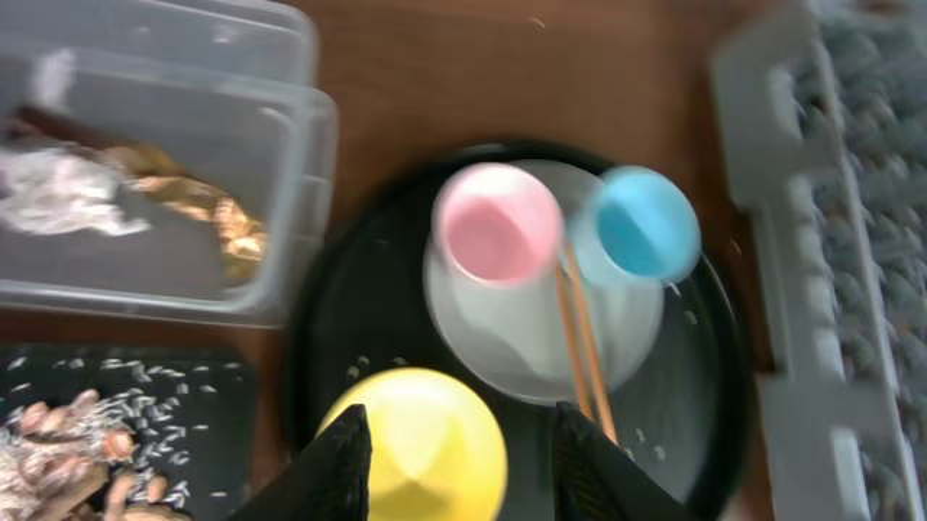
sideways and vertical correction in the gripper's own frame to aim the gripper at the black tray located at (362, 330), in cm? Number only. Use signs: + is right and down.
[-7.5, 12.7]
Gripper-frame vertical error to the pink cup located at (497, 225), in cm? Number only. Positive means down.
4.4
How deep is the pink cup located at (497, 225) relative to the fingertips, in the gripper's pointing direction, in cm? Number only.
22.2
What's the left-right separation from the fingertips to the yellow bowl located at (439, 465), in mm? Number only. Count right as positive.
-17
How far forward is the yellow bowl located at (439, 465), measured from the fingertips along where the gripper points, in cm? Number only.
16.6
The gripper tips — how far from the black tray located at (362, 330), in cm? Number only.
26.4
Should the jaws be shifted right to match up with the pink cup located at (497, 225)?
Yes
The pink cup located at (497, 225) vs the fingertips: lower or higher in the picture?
Higher
